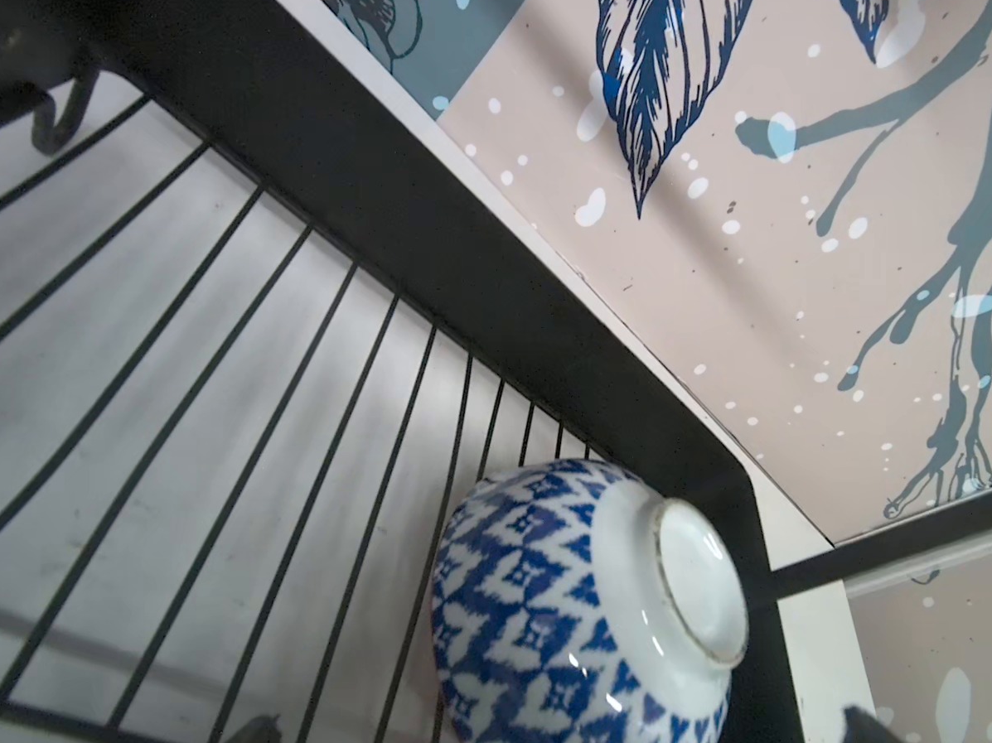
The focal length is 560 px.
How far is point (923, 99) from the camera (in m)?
0.350
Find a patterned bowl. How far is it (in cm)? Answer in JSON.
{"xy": [587, 615], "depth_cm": 14.9}
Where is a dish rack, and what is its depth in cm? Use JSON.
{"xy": [239, 226], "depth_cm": 17.6}
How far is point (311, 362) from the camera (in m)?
0.178
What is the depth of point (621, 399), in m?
0.250
